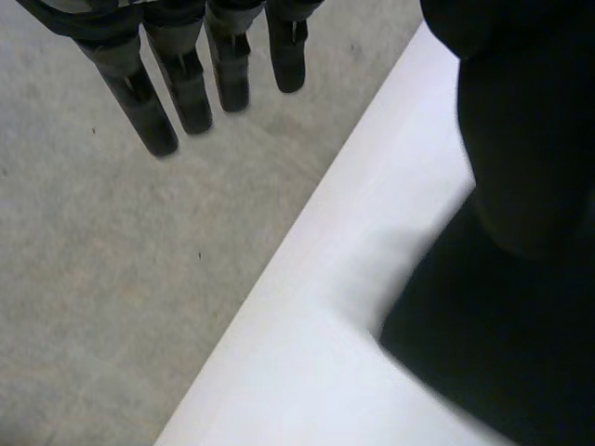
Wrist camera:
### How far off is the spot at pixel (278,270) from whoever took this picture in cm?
Approximately 52.9 centimetres.

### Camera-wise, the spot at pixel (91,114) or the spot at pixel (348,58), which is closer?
The spot at pixel (91,114) is closer.

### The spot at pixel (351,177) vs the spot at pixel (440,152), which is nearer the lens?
The spot at pixel (440,152) is closer.

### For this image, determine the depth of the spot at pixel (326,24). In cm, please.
That's 58.9 centimetres.

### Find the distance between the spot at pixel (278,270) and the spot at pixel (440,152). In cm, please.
The distance is about 28.5 centimetres.

